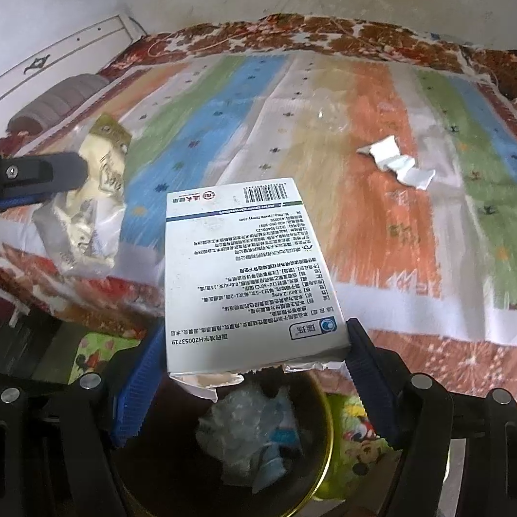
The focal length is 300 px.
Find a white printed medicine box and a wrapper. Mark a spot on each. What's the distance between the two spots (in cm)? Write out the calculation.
White printed medicine box: at (249, 276), depth ≈ 12.1 cm
Wrapper: at (88, 212), depth ≈ 12.1 cm
Gap in the image plane ≈ 7.9 cm
Depth gap = 12.1 − 12.1 = 0.0 cm
Distance = √(gap in the image plane² + depth gap²) = √(7.9² + 0.0²) = 7.9 cm
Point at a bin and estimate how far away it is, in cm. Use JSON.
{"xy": [322, 457], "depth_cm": 23.1}
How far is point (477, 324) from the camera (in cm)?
23.8
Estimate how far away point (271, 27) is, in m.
1.01
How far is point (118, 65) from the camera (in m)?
1.05
